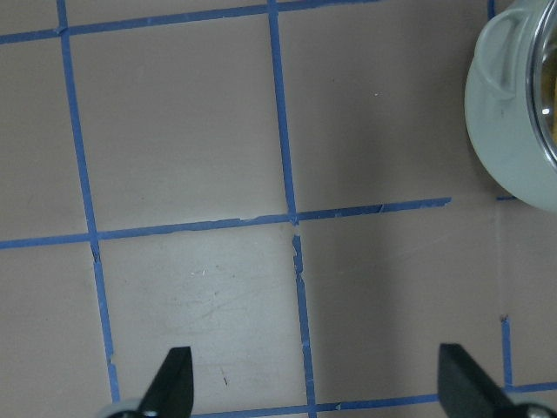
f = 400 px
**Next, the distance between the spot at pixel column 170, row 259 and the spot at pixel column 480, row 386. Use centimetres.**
Approximately 41 cm.

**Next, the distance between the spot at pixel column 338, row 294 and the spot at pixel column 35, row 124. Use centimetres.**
Approximately 41 cm.

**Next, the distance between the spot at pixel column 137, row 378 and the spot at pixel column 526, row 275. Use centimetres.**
Approximately 49 cm.

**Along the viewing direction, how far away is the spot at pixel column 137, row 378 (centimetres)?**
I'd estimate 50 cm.

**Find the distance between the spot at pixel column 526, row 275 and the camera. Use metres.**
The depth is 0.48 m.

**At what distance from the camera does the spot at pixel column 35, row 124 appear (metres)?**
That's 0.47 m.

